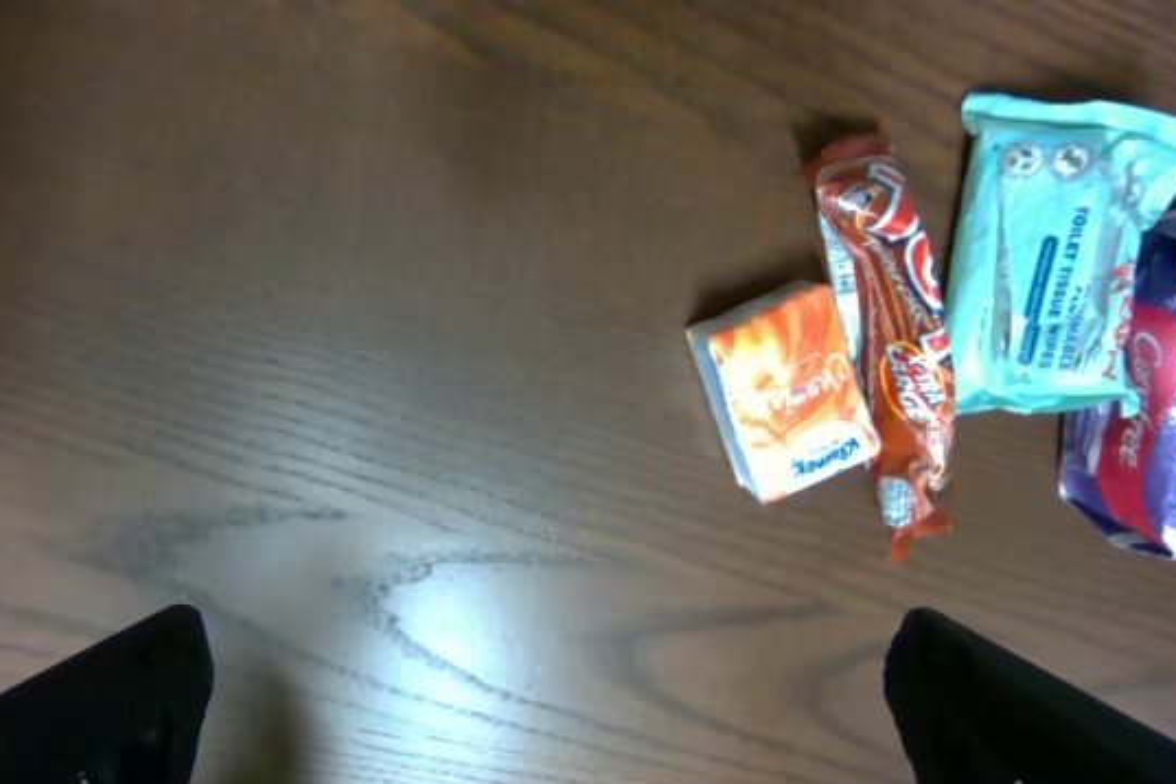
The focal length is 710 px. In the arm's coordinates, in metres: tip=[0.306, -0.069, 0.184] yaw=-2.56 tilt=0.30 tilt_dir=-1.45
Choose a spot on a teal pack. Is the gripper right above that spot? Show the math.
Teal pack: at (1082, 167)
Spot straight below the gripper: (479, 388)
Gap right in the picture ≈ 0.211 m
Gap up in the picture ≈ 0.085 m
Picture right, in the arm's axes = (cos(yaw), sin(yaw)) = (cos(-2.56), sin(-2.56)) = (-0.836, -0.549)
Picture up, in the arm's axes = (-sin(yaw), cos(yaw)) = (0.549, -0.836)
Move = gap right × picture right + gap up × picture up = 0.211 × (-0.836, -0.549) + 0.085 × (0.549, -0.836) = (-0.130, -0.187) m
New position = tip + move = (0.306, -0.069) + (-0.130, -0.187) = (0.176, -0.256) m
Length of the move = √((-0.130)² + (-0.187)²) = 0.228 m
Lined up (within 0.02 m)? 0.228 ≥ 0.02, so no
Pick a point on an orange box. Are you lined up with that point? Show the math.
Orange box: at (767, 349)
Spot straight below the gripper: (479, 388)
Gap right in the picture ≈ 0.104 m
Gap up in the picture ≈ 0.019 m
Picture right, in the arm's axes = (cos(yaw), sin(yaw)) = (cos(-2.56), sin(-2.56)) = (-0.836, -0.549)
Picture up, in the arm's axes = (-sin(yaw), cos(yaw)) = (0.549, -0.836)
Move = gap right × picture right + gap up × picture up = 0.104 × (-0.836, -0.549) + 0.019 × (0.549, -0.836) = (-0.077, -0.073) m
New position = tip + move = (0.306, -0.069) + (-0.077, -0.073) = (0.229, -0.142) m
Length of the move = √((-0.077)² + (-0.073)²) = 0.106 m
Lined up (within 0.02 m)? 0.106 ≥ 0.02, so no
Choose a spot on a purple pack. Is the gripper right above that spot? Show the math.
Purple pack: at (1150, 467)
Spot straight below the gripper: (479, 388)
Gap right in the picture ≈ 0.251 m
Gap up in the picture ≈ -0.025 m
Picture right, in the arm's axes = (cos(yaw), sin(yaw)) = (cos(-2.56), sin(-2.56)) = (-0.836, -0.549)
Picture up, in the arm's axes = (-sin(yaw), cos(yaw)) = (0.549, -0.836)
Move = gap right × picture right + gap up × picture up = 0.251 × (-0.836, -0.549) + (-0.025) × (0.549, -0.836) = (-0.224, -0.117) m
New position = tip + move = (0.306, -0.069) + (-0.224, -0.117) = (0.082, -0.186) m
Length of the move = √((-0.224)² + (-0.117)²) = 0.253 m
Lined up (within 0.02 m)? 0.253 ≥ 0.02, so no
